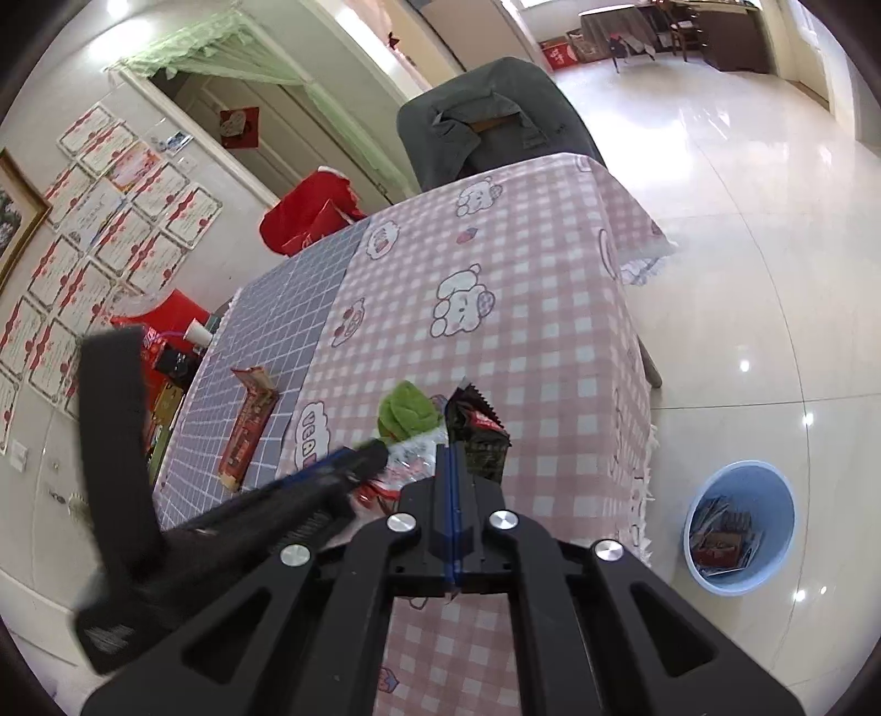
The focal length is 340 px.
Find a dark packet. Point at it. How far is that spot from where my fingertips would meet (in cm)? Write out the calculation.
Where the fingertips would meet: pixel (446, 462), depth ≈ 12.9 cm
Dark packet: pixel (478, 435), depth ≈ 13.6 cm
Forward = object depth - fingertip depth = 13.6 - 12.9 = 0.7 cm
Right of the fingertips ≈ 1.3 cm
Down from the fingertips ≈ -0.9 cm
Straight-line distance = √(forward² + right² + down²) = √(0.7² + 1.3² + (-0.9)²) = 1.7 cm
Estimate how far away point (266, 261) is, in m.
1.371
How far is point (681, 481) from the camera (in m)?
0.655
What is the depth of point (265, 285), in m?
0.745
